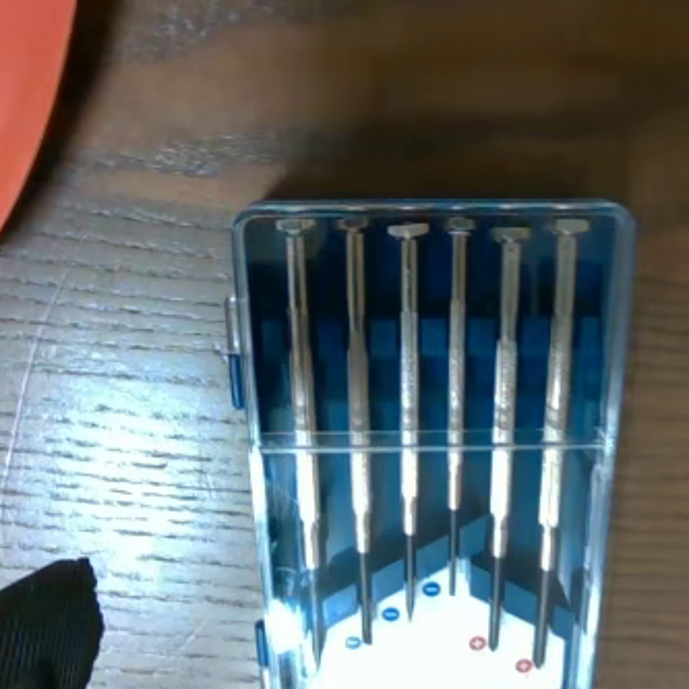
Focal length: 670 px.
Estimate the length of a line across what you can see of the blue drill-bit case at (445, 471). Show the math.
Real span ≈ 7.6 cm
Edge pixels: (251, 471), (611, 471)
Apparent span = 611 - 251 = 360 px
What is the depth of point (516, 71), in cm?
12.3
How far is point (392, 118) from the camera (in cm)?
12.5
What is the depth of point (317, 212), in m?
0.124
